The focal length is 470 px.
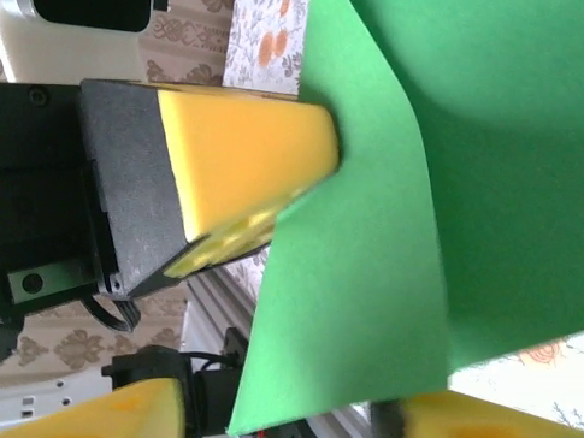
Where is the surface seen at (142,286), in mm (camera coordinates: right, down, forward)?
(-40, 18, 125)

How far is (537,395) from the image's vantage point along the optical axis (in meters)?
0.222

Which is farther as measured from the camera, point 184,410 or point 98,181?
point 184,410

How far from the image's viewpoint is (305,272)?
10.9 centimetres

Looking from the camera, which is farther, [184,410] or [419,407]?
[184,410]

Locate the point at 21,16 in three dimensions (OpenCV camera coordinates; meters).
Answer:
(-0.085, -0.063, 0.142)

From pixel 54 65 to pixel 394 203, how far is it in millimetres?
123

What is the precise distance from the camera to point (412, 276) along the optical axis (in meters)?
0.090

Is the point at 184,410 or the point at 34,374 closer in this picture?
the point at 184,410

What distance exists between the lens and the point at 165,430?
76mm

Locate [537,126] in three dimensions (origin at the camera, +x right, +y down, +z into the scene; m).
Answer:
(0.045, -0.017, 0.087)

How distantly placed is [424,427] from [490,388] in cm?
20.2

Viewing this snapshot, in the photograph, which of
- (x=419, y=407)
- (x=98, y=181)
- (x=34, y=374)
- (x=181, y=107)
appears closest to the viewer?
(x=419, y=407)

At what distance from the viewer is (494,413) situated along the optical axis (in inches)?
2.90

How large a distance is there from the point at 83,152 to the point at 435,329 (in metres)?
0.109

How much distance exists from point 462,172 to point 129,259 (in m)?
0.083

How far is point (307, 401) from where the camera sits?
0.103 metres

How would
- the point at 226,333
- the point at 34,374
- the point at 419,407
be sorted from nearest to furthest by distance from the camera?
1. the point at 419,407
2. the point at 226,333
3. the point at 34,374

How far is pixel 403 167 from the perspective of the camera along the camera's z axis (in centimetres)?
9.4

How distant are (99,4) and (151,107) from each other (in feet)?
0.234

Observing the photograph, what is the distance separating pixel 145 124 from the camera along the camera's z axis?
0.348ft

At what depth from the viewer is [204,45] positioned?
685 millimetres

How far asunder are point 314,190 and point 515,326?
1.96 inches
